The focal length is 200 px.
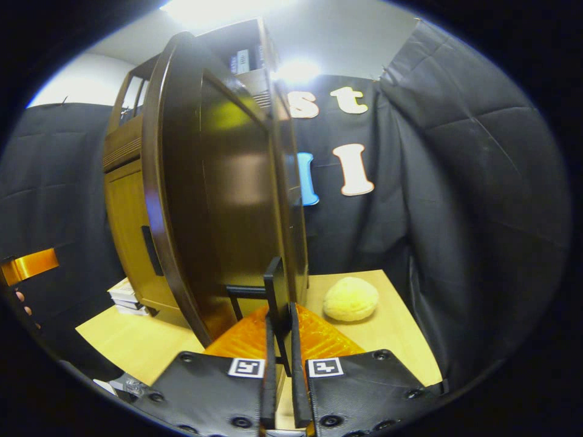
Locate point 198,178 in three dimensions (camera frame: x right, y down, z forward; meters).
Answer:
(-0.058, -0.029, 0.110)

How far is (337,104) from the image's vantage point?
99.2cm

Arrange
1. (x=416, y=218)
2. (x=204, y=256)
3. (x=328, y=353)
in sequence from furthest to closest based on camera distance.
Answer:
(x=416, y=218)
(x=204, y=256)
(x=328, y=353)

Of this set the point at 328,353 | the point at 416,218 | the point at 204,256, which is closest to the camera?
the point at 328,353

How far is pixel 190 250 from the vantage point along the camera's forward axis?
0.098 m

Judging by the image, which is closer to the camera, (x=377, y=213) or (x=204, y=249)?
(x=204, y=249)

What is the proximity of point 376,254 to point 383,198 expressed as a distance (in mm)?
356

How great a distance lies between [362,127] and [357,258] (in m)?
0.863

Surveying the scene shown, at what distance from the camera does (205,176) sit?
0.118 meters

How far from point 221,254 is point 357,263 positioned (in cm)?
101.0

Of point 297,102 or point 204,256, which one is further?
point 297,102

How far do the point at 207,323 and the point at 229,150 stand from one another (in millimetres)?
149

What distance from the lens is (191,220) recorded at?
10.2cm

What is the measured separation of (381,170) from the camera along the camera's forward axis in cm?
98.5

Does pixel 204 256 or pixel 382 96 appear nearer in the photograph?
pixel 204 256

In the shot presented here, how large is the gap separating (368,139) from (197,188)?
111.5 cm

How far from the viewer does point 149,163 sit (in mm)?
75

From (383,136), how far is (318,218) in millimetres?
696

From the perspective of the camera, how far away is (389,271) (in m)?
0.994

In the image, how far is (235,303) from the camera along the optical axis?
4.97 inches

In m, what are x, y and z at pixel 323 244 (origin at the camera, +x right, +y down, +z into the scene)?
(0.172, 0.156, 1.024)

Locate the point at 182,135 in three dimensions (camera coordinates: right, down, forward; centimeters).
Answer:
(-6.2, -5.6, 9.0)

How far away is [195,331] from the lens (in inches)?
3.77
